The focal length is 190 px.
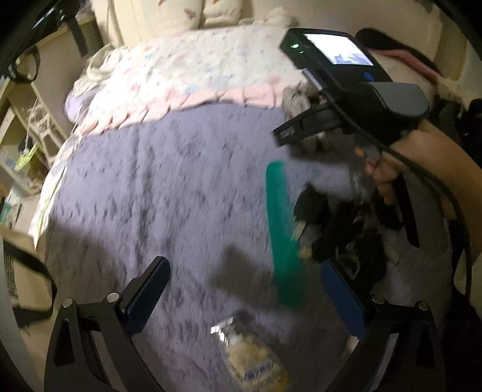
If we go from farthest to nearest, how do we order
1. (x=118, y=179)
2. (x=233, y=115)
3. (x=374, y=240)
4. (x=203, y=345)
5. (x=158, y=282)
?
(x=233, y=115), (x=118, y=179), (x=374, y=240), (x=203, y=345), (x=158, y=282)

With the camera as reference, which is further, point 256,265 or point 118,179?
point 118,179

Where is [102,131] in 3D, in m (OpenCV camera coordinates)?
(-0.311, -0.162, 0.290)

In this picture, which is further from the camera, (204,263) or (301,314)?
(204,263)

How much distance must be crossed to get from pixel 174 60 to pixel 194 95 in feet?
0.470

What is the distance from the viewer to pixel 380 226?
17.2 centimetres

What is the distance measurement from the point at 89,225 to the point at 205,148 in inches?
7.74

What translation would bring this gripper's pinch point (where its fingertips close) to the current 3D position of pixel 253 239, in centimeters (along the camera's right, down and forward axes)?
(0.9, -0.3, 4.4)

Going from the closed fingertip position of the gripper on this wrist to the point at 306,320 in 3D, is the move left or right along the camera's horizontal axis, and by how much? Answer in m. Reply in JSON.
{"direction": "right", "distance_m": 0.054}

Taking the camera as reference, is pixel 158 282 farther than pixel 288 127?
No

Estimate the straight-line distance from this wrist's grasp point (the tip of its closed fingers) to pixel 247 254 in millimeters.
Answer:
39

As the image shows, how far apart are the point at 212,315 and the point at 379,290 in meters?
0.166

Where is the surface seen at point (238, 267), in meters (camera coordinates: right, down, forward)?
(-0.006, 0.055, 0.163)

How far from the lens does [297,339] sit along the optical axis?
0.417ft

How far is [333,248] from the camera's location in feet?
0.510

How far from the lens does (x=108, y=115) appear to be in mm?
289

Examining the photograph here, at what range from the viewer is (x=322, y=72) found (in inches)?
3.67

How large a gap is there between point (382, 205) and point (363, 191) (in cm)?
3.1

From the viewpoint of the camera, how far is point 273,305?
5.68 inches

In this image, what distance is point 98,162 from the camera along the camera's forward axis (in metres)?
0.244

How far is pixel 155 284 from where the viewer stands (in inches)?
3.56

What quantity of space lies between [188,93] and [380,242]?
1.203 ft

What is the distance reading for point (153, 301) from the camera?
0.084 meters

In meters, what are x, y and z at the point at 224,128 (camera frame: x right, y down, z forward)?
(-0.031, -0.115, 0.256)

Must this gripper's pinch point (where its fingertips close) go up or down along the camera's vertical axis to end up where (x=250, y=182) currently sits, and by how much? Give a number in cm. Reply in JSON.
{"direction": "up", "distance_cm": 6.1}

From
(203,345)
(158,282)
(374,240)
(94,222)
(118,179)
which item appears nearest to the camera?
(158,282)

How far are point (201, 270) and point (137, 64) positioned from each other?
47.0 cm
